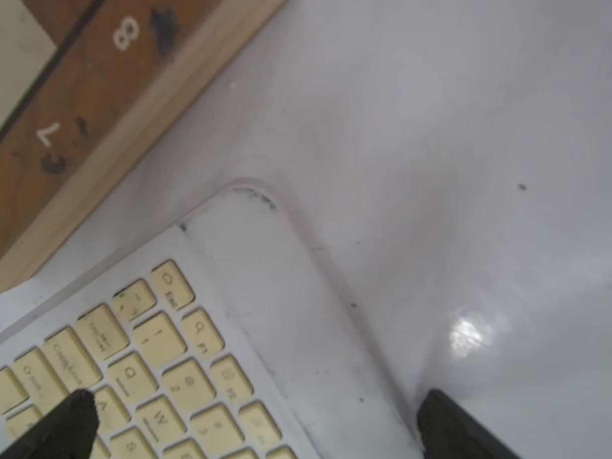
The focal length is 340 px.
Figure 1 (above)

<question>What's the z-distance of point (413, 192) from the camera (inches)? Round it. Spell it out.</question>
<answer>Four inches.</answer>
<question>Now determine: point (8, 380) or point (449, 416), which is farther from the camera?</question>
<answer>Point (8, 380).</answer>
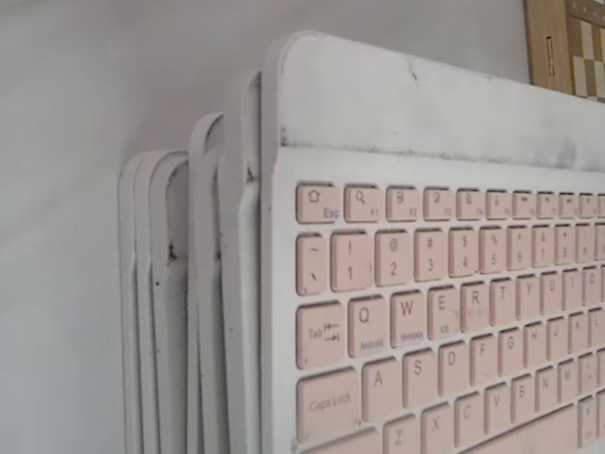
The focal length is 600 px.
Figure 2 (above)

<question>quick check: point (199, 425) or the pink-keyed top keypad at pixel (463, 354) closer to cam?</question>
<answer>Point (199, 425).</answer>
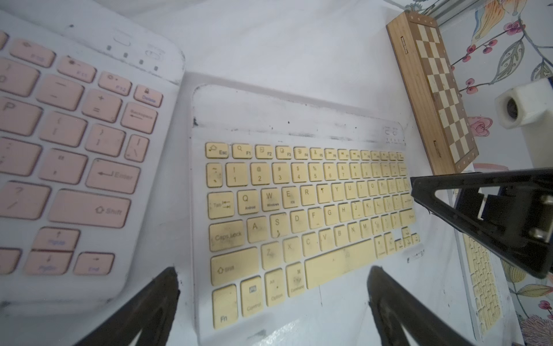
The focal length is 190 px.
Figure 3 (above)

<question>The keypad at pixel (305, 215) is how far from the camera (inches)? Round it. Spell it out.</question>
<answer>Six inches.</answer>
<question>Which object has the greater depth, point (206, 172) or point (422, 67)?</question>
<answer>Point (422, 67).</answer>
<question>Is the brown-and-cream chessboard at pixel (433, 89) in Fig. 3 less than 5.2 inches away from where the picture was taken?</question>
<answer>No.</answer>
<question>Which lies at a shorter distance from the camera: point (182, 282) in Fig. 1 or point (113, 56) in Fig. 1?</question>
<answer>Point (113, 56) in Fig. 1.</answer>
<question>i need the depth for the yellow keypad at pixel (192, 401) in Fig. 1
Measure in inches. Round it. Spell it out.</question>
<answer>Four inches.</answer>
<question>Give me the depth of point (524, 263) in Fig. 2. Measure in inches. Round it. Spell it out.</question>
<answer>Eight inches.</answer>
